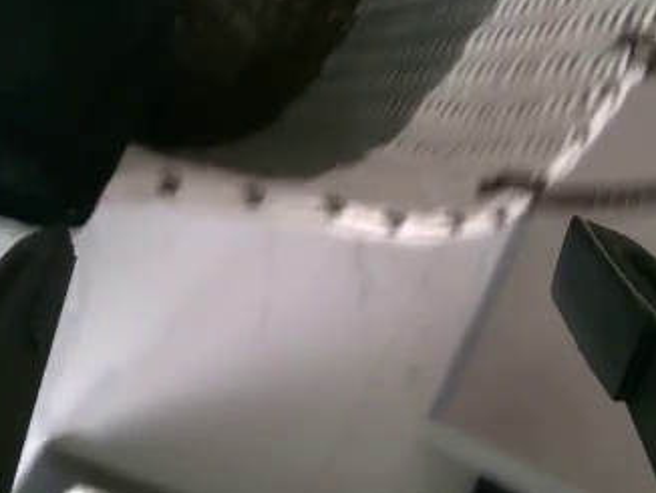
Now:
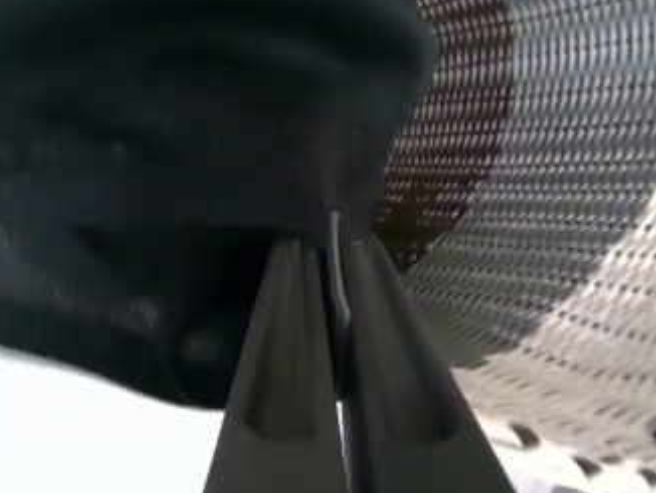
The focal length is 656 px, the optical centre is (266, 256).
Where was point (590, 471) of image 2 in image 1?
[398, 223]
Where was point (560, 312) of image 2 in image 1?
[429, 102]
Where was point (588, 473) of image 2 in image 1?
[396, 226]
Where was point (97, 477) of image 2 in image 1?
[76, 330]
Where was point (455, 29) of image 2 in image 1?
out of view
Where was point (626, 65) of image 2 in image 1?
out of view
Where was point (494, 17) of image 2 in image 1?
out of view
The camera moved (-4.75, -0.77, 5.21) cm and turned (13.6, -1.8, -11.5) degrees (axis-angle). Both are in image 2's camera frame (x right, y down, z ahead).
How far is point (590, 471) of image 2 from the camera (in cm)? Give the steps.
Match in image 1: (398, 223)
Lens distortion: small
Corrected for the turn = (398, 223) rotated by (-13.6, 1.8, 11.5) degrees = (411, 410)
Parallax in x = 411 - 590 = -179 px
Pixels from centre = 411 - 266 = 145 px
Depth = (focal length × move right - pixels from centre × move ahead) / parallax = (656 × (-4.75) - 145 × 5.21) / (-179) = (-3116 - 755.45) / (-179) = -3871.45 / (-179) = 21.6 cm
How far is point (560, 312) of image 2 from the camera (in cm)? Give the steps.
Match in image 1: (429, 102)
Lens distortion: small
Corrected for the turn = (429, 102) rotated by (-13.6, 1.8, 11.5) degrees = (459, 296)
Parallax in x = 459 - 560 = -101 px
Pixels from centre = 459 - 266 = 193 px
Depth = (focal length × move right - pixels from centre × move ahead) / parallax = (656 × (-4.75) - 193 × 5.21) / (-101) = (-3116 - 1005.53) / (-101) = -4121.53 / (-101) = 40.8 cm
